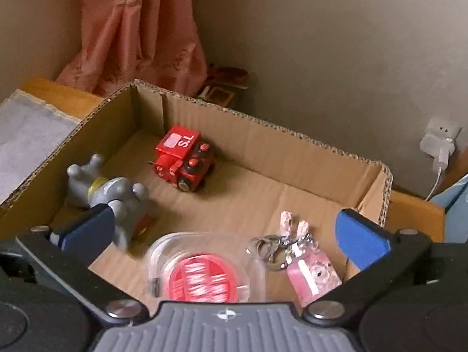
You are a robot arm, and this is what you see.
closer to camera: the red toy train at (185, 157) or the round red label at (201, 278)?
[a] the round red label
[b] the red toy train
[a] the round red label
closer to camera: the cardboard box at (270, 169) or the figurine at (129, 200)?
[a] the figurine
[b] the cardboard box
[a] the figurine
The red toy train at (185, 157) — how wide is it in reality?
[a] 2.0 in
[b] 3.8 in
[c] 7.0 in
[a] 2.0 in
